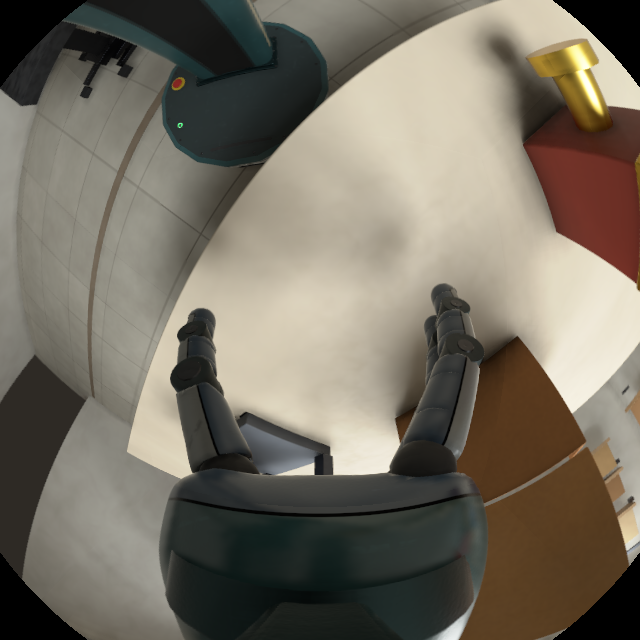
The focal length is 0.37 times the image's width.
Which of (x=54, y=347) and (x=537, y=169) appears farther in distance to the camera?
(x=54, y=347)

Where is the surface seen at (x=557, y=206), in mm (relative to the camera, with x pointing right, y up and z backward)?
(188, 90, -105)

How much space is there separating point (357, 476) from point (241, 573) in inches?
1.21

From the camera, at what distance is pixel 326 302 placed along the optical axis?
17.7 cm

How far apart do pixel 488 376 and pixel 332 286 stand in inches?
7.59

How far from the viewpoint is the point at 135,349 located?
1.338 metres

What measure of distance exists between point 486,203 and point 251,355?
0.230m

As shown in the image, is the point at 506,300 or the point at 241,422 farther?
the point at 241,422

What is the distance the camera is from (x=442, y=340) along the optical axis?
0.256ft

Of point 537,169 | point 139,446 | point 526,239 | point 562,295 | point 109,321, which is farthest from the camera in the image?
point 109,321

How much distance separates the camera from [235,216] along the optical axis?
0.138 m

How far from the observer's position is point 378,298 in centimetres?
17.5

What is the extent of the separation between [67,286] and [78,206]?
0.679 metres

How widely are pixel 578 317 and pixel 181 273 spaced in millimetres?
1344

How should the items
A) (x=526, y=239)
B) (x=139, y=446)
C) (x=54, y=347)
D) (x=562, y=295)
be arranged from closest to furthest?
(x=526, y=239)
(x=562, y=295)
(x=139, y=446)
(x=54, y=347)

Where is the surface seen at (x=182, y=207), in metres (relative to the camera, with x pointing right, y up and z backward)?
(-0.597, 0.488, -0.835)

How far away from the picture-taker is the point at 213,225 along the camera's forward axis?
2.936 ft

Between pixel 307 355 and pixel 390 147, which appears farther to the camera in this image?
pixel 307 355

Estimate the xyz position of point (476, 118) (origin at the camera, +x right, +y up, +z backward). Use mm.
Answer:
(103, 132, -91)

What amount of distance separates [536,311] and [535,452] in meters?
0.143

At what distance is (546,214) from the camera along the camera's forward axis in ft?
0.399

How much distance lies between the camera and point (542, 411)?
0.444 feet

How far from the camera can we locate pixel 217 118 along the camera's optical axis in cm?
46.9
